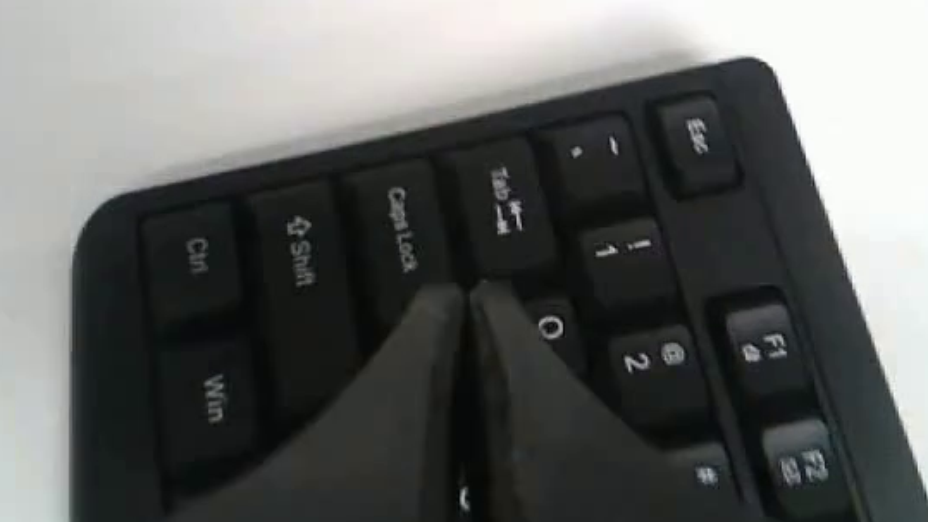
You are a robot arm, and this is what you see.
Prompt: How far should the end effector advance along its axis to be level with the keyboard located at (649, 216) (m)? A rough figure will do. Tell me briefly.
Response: 0.04 m ahead.

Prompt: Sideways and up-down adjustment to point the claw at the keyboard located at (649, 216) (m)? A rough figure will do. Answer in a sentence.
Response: Shift 0.03 m to the right and 0.01 m up.

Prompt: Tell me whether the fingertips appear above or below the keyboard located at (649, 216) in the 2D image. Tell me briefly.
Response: The fingertips appear below the keyboard located at (649, 216) in the 2D image.

